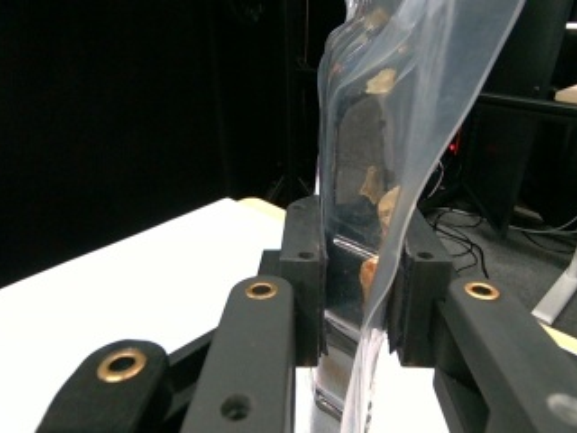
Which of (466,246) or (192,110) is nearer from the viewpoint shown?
(192,110)

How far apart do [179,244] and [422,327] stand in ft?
1.718

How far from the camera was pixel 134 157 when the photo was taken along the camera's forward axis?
1.300 metres

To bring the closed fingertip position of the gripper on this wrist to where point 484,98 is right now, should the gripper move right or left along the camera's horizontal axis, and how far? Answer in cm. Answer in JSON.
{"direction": "right", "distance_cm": 47.2}

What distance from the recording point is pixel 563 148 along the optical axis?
62.16 inches

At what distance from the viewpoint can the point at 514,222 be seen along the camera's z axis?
178.3cm

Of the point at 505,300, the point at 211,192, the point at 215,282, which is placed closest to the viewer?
the point at 505,300

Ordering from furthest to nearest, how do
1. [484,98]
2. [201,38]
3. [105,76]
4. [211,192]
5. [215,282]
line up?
1. [211,192]
2. [201,38]
3. [105,76]
4. [484,98]
5. [215,282]

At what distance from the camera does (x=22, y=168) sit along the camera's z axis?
1095 millimetres

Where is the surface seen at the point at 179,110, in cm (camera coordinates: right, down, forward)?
(-37.0, -36.1, 136.6)

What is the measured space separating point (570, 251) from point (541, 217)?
0.219 metres

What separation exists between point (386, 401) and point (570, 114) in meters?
0.841

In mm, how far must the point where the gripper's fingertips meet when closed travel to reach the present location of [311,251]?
32

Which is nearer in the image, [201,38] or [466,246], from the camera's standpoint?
[201,38]

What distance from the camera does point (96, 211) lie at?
4.154ft

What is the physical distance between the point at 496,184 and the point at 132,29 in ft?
4.664

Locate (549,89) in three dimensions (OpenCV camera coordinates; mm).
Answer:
(830, -405, 1186)

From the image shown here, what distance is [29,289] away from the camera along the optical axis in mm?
497

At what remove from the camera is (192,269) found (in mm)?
512

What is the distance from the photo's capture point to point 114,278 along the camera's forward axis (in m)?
0.507

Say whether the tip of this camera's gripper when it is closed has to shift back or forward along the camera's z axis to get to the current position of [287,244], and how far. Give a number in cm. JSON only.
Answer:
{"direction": "back", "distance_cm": 2.6}

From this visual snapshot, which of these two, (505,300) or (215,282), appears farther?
(215,282)

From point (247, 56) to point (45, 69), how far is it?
2.206ft

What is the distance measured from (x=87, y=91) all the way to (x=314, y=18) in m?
0.790

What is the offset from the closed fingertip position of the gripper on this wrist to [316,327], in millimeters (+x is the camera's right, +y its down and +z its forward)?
(-11, 17, -30)

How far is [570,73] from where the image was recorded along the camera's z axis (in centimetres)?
146.7

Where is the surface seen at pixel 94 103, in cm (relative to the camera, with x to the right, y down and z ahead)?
(-56.0, -32.7, 117.2)
